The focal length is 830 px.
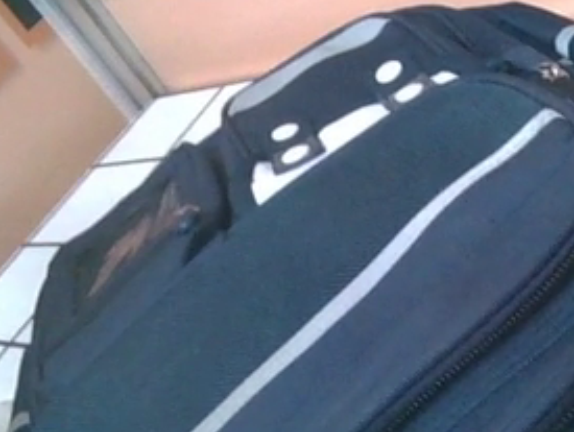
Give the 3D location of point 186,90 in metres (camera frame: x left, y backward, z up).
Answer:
(0.097, -0.874, 0.124)

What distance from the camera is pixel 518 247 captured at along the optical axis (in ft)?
0.721

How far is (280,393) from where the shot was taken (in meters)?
0.250

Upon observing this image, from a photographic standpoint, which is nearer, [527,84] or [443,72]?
[527,84]

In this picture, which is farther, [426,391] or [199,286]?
[199,286]

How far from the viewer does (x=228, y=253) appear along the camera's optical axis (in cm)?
33.7

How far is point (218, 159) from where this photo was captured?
445mm

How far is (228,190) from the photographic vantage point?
0.397 m

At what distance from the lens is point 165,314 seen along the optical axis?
0.346m

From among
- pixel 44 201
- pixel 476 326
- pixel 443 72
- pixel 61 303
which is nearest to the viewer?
pixel 476 326

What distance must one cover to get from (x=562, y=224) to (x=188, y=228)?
0.206 m

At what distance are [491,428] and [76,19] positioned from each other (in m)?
0.723

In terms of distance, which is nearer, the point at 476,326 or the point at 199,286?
the point at 476,326

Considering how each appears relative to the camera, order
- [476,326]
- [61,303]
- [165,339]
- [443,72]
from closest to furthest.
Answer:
[476,326], [165,339], [443,72], [61,303]

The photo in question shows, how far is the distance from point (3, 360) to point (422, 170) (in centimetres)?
43.2

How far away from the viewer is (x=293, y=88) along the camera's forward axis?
0.474m

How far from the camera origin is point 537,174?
0.771ft

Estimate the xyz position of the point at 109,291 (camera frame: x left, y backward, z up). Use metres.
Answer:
(0.083, -0.411, -0.037)

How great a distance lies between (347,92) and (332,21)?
299 millimetres

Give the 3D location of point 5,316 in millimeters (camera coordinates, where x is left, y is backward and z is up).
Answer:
(213, -669, -78)

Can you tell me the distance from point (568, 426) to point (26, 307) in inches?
21.05

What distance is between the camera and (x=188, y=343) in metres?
0.316

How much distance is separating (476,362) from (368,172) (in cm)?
11.3
